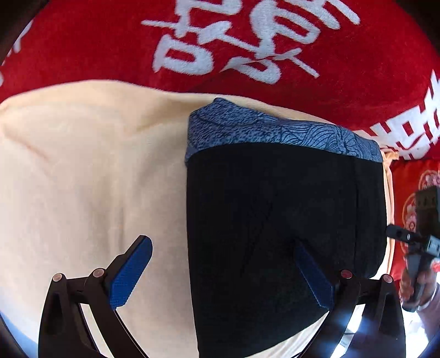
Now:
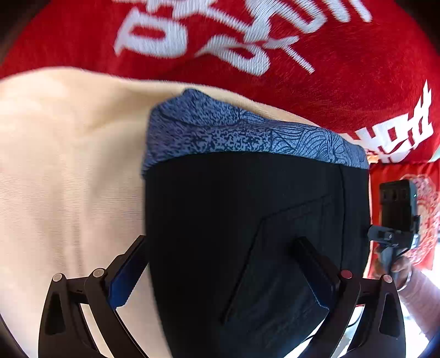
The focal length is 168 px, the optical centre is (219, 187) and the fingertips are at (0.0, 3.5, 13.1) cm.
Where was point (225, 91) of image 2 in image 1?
[247, 98]
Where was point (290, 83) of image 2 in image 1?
[300, 87]
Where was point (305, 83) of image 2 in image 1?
[313, 86]
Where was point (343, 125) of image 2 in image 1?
[357, 122]
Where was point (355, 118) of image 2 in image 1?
[367, 115]
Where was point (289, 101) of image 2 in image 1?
[302, 103]
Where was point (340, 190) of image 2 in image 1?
[350, 179]
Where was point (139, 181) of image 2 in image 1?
[181, 170]
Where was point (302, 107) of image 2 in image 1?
[315, 107]
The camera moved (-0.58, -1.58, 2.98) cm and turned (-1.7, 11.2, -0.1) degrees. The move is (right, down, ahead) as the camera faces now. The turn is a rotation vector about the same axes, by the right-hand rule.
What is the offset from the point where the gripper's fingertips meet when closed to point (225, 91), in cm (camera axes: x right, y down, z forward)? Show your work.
Same point in image 1: (247, 98)
Lens distortion: too large to triangulate
Depth by eye ≈ 12.5 cm
Right of the camera ≈ 0.5 cm
Down from the camera ≈ -8.1 cm
From the fingertips = (right, down, depth) − fingertips = (0.5, -8.1, 12.5) − (0.0, 3.5, 13.1) = (0.5, -11.6, -0.6) cm
Between the fingers? no
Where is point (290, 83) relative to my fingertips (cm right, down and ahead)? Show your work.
Same point in image 1: (300, 87)
Lens distortion: too large to triangulate
Depth by eye ≈ 11.5 cm
Right of the camera ≈ 6.1 cm
Down from the camera ≈ -9.0 cm
From the fingertips = (right, down, depth) − fingertips = (6.1, -9.0, 11.5) − (0.0, 3.5, 13.1) = (6.1, -12.5, -1.6) cm
Between the fingers? no
